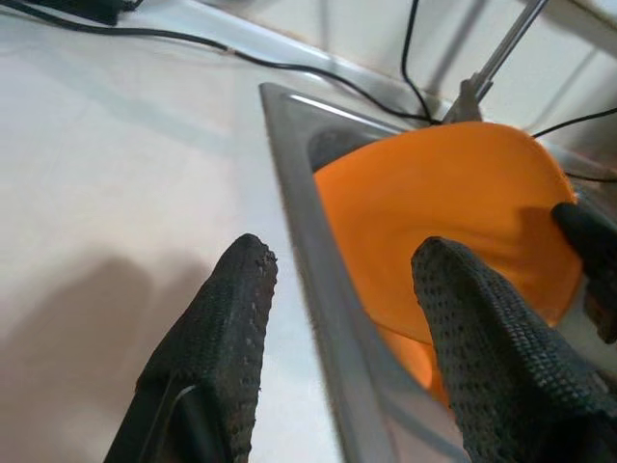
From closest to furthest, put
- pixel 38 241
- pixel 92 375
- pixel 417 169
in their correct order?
pixel 92 375, pixel 38 241, pixel 417 169

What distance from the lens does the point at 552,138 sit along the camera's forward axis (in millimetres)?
616

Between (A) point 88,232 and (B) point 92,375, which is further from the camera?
(A) point 88,232

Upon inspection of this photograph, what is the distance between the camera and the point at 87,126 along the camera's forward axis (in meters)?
0.238

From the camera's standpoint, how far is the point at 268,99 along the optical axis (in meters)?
0.375

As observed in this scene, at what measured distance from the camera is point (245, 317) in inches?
2.81

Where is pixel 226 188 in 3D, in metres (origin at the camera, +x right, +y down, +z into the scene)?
(-0.054, -0.032, 0.251)

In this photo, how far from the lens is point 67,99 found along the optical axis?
24.8 centimetres

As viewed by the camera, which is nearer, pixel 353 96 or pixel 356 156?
pixel 356 156

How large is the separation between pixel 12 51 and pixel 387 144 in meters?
0.271

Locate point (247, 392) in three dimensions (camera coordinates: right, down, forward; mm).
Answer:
(-11, 28, 70)

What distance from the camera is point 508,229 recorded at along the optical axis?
0.886 ft

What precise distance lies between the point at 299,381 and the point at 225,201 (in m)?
0.120

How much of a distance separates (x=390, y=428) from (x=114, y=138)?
225mm

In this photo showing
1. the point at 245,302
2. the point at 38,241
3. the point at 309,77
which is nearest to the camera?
the point at 245,302

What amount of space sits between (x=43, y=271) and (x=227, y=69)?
0.294 meters

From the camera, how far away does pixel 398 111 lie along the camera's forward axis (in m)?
0.525

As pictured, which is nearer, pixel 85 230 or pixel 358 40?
pixel 85 230

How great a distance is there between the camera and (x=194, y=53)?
0.380m

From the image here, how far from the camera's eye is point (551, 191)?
27.1 centimetres

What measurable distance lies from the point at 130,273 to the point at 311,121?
269 mm

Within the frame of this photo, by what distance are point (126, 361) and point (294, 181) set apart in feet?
0.565

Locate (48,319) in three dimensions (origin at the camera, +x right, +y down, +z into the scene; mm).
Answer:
(-97, 30, 145)
